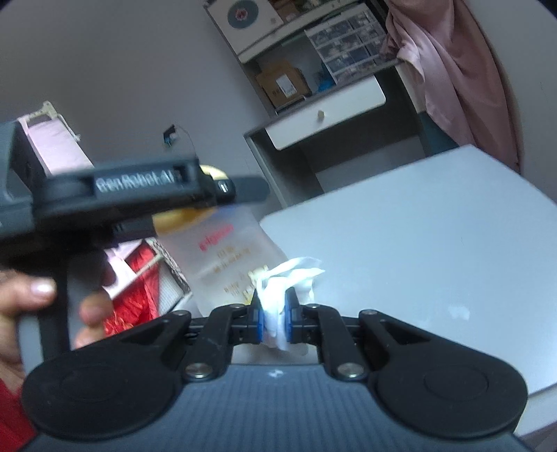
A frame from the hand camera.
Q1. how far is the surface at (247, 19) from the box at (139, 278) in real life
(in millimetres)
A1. 2227

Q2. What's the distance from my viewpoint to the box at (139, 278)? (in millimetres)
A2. 737

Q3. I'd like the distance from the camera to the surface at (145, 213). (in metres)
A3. 0.119

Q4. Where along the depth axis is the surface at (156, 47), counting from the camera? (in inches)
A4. 75.2

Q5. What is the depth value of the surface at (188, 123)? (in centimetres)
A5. 235.1

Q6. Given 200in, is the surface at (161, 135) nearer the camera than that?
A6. yes

